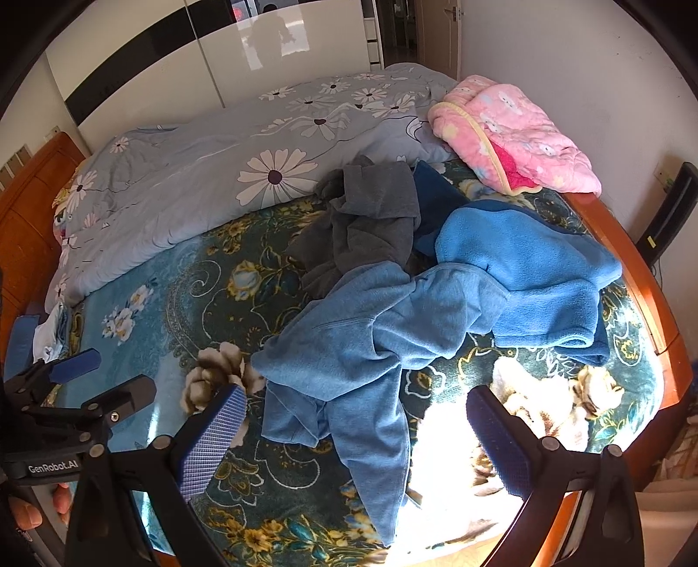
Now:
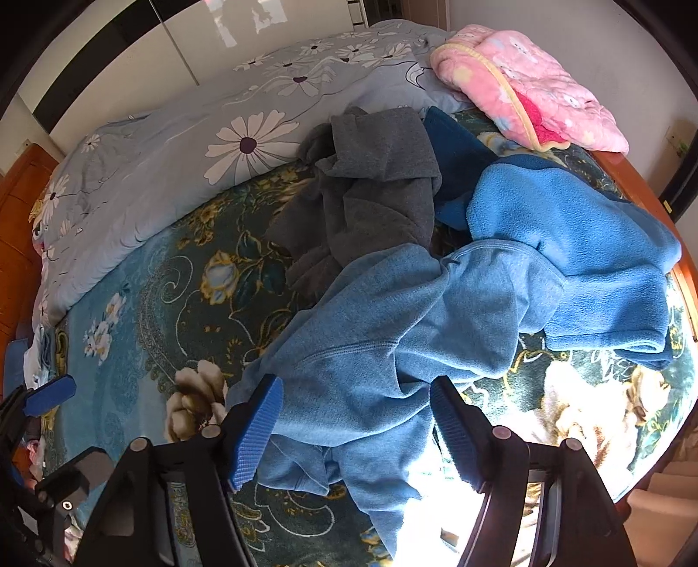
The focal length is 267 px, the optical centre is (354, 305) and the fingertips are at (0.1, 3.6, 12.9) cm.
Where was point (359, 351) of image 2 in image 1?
[349, 324]
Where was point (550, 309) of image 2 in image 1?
[495, 315]
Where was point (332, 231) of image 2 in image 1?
[337, 251]
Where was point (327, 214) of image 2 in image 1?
[335, 239]
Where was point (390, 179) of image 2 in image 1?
[381, 217]
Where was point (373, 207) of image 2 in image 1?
[368, 236]
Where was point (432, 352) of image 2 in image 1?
[398, 330]
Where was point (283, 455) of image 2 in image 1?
[286, 410]
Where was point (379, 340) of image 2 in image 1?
[363, 317]
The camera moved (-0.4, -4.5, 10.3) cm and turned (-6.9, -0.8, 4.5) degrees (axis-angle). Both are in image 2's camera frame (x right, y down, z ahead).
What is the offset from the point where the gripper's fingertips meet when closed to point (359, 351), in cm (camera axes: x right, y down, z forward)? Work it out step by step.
Match in image 1: (349, 324)
Lens distortion: small
With the camera's turn undone = (349, 324) rotated by (6.9, 0.8, -4.5) degrees = (353, 292)
Parallax in y = 292 - 351 = -59 px
Pixels from centre = 292 - 305 = -13 px
Depth = (focal length * move down - pixels from centre * move ahead) / parallax = (267 * (-4.5) - (-13) * 10.3) / (-59) = (-1201.5 - (-133.9)) / (-59) = -1067.6 / (-59) = 18.1 cm
Right of the camera = (x - centre x) * depth / focal length = (359 - 354) * 18.1 / 267 = 0.3 cm
Down from the camera = (y - centre y) * depth / focal length = (351 - 305) * 18.1 / 267 = 3.1 cm
Offset = (right, down, depth) - fingertips = (0.3, 3.1, 18.1) - (0.1, 3.6, 12.9) = (0.2, -0.5, 5.2) cm
Would the fingertips close on that exact spot? no
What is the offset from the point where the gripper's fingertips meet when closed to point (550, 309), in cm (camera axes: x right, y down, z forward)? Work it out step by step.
Match in image 1: (495, 315)
Lens distortion: too large to triangulate
Estimated depth: about 21.8 cm
Right of the camera: about 19.9 cm
Down from the camera: about 0.5 cm
Offset = (right, down, depth) - fingertips = (19.9, 0.5, 21.8) - (0.1, 3.6, 12.9) = (19.8, -3.1, 8.9) cm
Would the fingertips close on that exact spot? no
